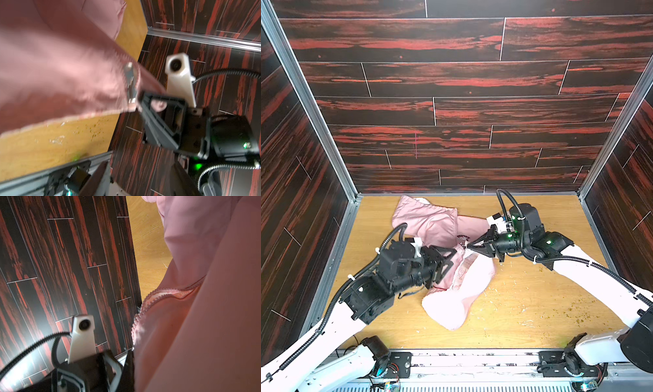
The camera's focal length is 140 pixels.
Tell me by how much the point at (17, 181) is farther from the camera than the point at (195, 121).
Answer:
15 cm
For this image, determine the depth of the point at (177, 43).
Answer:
81 cm
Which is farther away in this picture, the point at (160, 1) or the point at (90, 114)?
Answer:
the point at (160, 1)
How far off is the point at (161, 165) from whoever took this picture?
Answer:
71 cm
